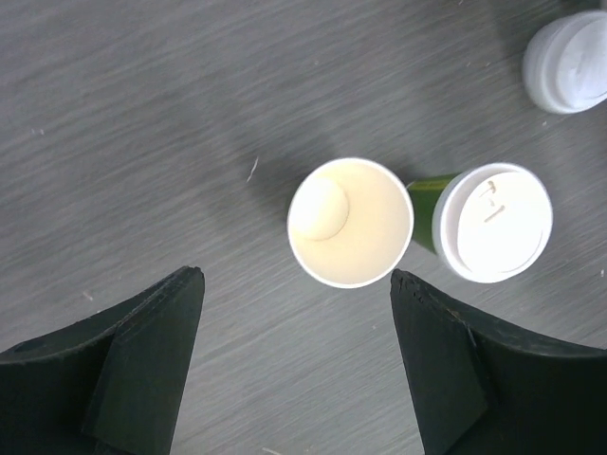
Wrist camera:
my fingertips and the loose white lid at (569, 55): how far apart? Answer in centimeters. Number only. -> 36.6
